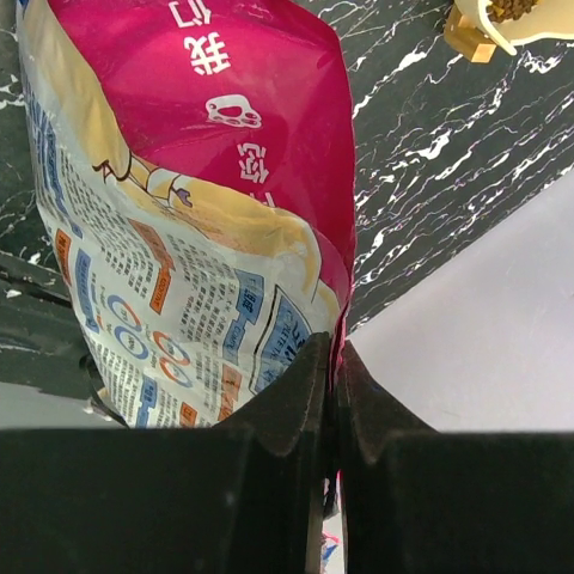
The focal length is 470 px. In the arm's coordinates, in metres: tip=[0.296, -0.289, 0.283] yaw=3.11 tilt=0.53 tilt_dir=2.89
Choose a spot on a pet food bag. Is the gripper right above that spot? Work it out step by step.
Pet food bag: pixel (251, 212)
Going straight down, the gripper lands at: (284, 274)
Offset right in the picture ≈ -0.001 m
Offset up in the picture ≈ 0.014 m
Picture right, in the arm's axes = (cos(yaw), sin(yaw)) = (cos(3.11), sin(3.11)) = (-1.000, 0.032)
Picture up, in the arm's axes = (-sin(yaw), cos(yaw)) = (-0.032, -1.000)
Move = offset right × picture right + offset up × picture up = -0.001 × (-1.000, 0.032) + 0.014 × (-0.032, -1.000) = (0.001, -0.014) m
Goal = tip + move = (0.296, -0.289) + (0.001, -0.014) = (0.297, -0.303) m
Distance to move = √(0.001² + (-0.014)²) = 0.014 m
Lined up (within 0.02 m)? 0.014 < 0.02, so yes
